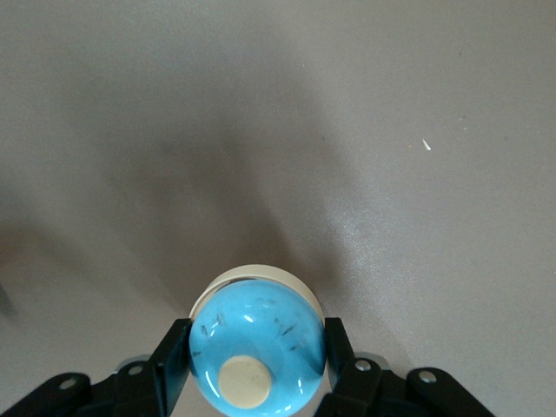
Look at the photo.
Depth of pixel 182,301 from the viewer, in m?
About 0.178 m.
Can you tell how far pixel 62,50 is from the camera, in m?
About 0.163 m.
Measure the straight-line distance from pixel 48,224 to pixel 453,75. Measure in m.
About 0.219 m.
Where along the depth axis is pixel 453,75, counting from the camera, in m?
About 0.163 m.
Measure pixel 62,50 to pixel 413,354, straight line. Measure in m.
About 0.238 m.
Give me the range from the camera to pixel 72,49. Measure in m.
About 0.162 m.
